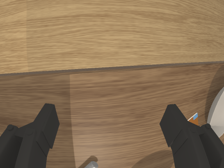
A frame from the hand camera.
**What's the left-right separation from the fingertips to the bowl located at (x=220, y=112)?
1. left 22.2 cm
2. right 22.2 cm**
2. right 22.2 cm

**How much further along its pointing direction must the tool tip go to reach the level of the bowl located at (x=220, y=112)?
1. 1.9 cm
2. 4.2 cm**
2. 4.2 cm

